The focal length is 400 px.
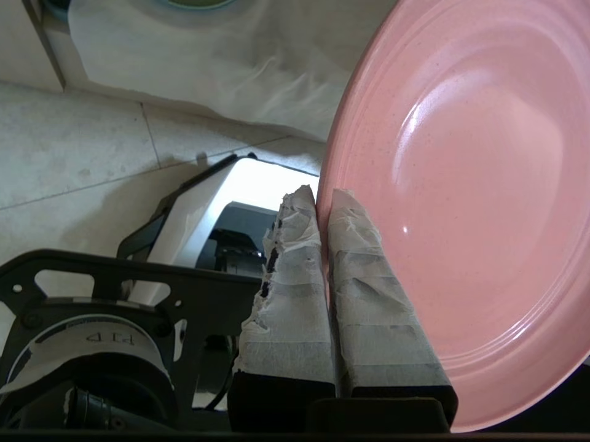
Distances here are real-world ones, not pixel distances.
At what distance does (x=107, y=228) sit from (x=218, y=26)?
23.10 inches

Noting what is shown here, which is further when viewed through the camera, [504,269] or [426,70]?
[504,269]

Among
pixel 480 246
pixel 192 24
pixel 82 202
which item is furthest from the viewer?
pixel 82 202

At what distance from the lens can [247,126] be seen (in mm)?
1011

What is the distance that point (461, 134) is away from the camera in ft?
0.56

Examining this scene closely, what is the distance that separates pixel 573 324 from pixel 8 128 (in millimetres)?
973

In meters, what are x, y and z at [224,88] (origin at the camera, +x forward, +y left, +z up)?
(0.576, 0.103, 0.192)

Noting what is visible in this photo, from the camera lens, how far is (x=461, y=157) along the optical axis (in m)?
0.17

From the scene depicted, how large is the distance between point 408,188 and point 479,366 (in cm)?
10.2

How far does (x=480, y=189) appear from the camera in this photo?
183mm

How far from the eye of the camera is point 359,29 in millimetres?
571

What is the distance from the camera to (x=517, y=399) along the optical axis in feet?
0.62

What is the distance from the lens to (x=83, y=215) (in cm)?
87.4

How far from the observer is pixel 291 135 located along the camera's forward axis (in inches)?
41.80

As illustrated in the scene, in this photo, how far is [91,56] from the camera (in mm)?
484

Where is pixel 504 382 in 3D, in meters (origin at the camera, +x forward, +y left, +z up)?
(0.195, -0.103, -0.079)

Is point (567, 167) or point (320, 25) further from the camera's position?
point (320, 25)

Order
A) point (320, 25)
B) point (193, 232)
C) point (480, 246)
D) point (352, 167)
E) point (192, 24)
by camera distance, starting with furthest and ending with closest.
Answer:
1. point (193, 232)
2. point (320, 25)
3. point (192, 24)
4. point (480, 246)
5. point (352, 167)

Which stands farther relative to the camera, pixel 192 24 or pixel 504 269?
pixel 192 24

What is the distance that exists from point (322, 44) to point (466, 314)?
0.46 metres

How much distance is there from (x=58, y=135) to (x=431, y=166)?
890mm

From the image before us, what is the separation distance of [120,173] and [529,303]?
2.878ft

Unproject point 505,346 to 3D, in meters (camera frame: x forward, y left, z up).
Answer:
(0.203, -0.107, -0.064)
